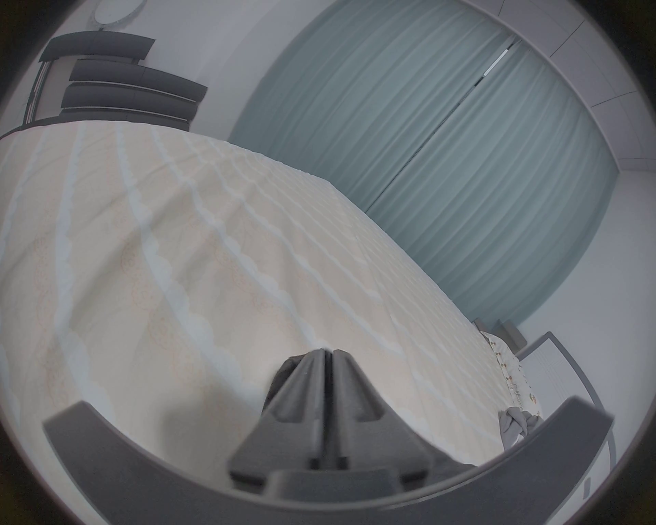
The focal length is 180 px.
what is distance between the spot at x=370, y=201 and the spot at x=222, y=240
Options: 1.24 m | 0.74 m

1.24 m

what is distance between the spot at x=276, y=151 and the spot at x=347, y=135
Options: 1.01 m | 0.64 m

0.64 m

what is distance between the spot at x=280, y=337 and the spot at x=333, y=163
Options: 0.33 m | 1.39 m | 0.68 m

1.39 m

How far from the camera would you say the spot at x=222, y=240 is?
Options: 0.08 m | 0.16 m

0.16 m

